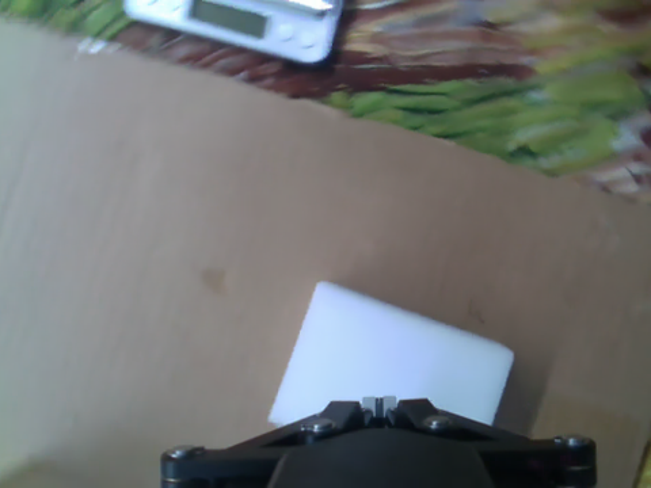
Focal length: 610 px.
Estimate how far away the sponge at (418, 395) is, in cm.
28.6
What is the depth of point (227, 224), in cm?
31.8
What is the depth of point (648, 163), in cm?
32.8
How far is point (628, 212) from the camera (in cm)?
32.5
